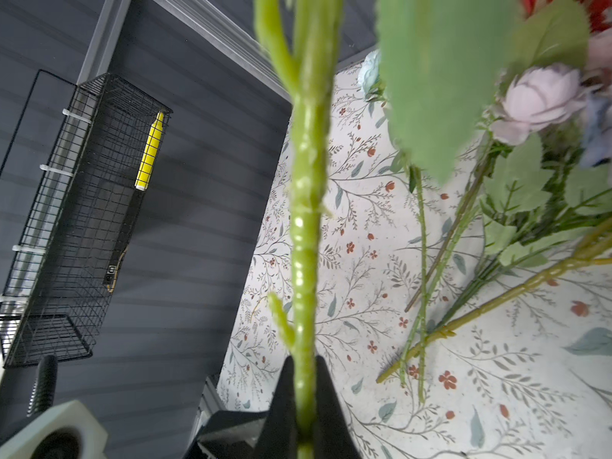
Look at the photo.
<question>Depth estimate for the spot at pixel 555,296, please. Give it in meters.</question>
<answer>0.225 meters</answer>
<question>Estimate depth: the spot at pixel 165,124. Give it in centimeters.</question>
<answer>39.6 centimeters</answer>
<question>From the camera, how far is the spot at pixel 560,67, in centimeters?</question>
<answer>17.0 centimeters</answer>
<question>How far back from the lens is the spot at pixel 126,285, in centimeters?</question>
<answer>51.8 centimeters</answer>
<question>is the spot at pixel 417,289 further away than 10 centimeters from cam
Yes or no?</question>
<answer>Yes</answer>
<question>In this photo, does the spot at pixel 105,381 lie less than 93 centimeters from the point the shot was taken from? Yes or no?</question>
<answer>Yes</answer>
